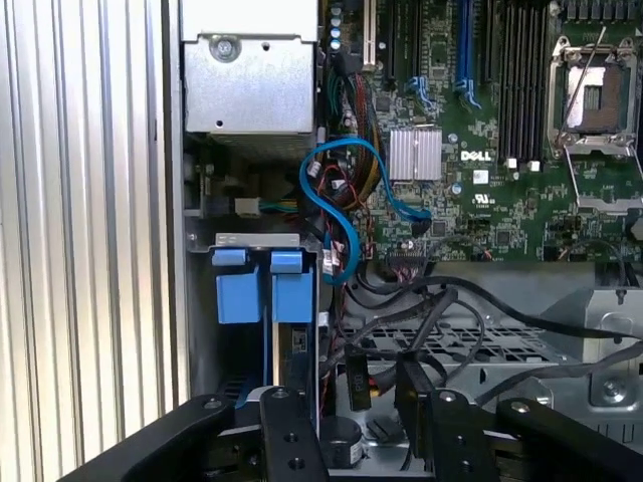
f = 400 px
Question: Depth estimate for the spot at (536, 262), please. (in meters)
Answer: I'd estimate 0.364 m.

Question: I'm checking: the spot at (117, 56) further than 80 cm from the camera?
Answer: no

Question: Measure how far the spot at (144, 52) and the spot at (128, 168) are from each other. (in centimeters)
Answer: About 10.2 cm apart.

